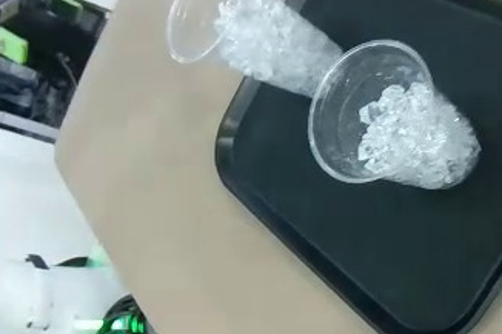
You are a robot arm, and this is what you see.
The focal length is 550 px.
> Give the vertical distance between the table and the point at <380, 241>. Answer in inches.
0.0
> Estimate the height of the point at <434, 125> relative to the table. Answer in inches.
2.8
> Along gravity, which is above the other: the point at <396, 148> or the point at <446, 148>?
point at <396, 148>
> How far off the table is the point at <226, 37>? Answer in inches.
4.6
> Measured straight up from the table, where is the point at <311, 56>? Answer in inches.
2.0
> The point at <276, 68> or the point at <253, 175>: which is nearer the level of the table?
point at <253, 175>
